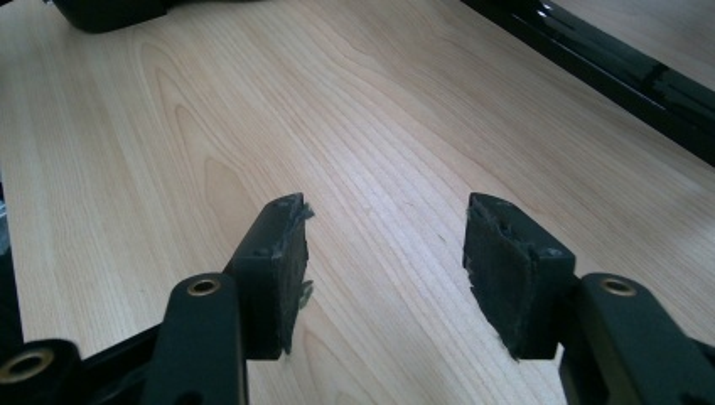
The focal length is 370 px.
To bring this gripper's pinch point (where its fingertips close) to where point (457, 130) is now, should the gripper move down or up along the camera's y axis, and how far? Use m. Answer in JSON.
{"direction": "up", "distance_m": 0.049}

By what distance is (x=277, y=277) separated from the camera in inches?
2.78

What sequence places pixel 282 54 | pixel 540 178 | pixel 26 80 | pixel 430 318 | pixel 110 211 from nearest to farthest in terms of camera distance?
pixel 430 318
pixel 540 178
pixel 110 211
pixel 282 54
pixel 26 80

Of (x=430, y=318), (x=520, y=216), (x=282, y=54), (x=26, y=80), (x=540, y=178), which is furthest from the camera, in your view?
(x=26, y=80)

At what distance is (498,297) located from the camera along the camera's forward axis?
0.085m

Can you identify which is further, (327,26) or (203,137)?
(327,26)

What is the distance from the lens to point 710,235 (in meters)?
0.168

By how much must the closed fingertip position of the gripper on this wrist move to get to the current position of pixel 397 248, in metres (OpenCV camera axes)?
(0.012, 0.017, 0.074)

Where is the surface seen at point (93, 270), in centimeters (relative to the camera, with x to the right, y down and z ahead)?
(-14.8, 3.9, 20.5)

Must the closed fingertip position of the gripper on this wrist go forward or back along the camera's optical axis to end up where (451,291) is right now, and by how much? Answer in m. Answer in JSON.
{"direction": "forward", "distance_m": 0.060}

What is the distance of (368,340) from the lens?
0.167 metres

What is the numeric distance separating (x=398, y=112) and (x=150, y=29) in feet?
0.774

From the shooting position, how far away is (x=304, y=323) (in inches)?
6.89

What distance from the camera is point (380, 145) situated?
0.716ft

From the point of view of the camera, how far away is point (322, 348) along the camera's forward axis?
0.168 meters

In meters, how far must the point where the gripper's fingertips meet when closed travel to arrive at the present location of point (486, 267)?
0.033

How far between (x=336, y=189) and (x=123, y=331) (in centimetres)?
13.2

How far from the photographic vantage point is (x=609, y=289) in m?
0.067

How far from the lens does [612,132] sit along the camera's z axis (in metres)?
0.201

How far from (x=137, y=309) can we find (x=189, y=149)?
10.3 centimetres

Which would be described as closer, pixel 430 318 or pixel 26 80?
pixel 430 318

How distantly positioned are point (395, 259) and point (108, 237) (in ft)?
0.553

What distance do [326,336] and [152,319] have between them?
92 millimetres

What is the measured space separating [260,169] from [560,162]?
17.0 cm

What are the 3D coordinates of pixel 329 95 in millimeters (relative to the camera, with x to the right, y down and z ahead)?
(-18, -71, 244)

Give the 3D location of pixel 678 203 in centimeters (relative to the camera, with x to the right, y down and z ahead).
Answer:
(15.7, 0.1, 17.7)
